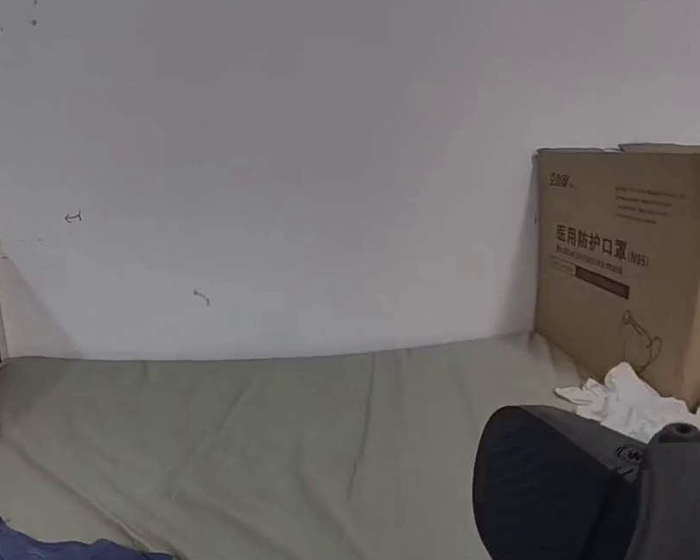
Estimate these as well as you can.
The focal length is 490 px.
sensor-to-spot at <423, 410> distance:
101cm.
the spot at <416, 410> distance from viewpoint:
102cm.
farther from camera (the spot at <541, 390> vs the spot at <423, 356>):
The spot at <423, 356>.
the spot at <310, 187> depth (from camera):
122cm.
